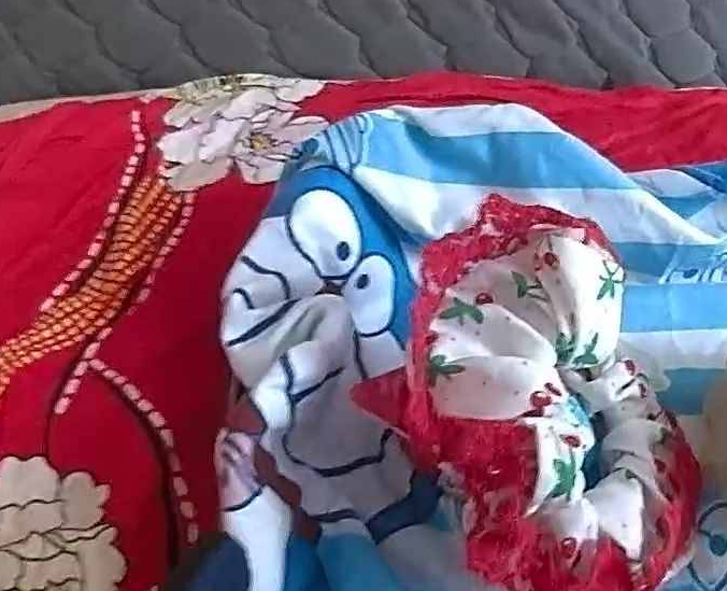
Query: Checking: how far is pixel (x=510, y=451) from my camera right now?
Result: 14.0cm.
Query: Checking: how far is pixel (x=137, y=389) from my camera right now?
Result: 22.9cm.
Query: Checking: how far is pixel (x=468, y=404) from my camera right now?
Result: 16.1cm.
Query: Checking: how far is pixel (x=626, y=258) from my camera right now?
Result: 25.9cm.
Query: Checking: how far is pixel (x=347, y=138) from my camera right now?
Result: 24.7cm.
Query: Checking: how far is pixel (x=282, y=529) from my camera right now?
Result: 16.6cm.
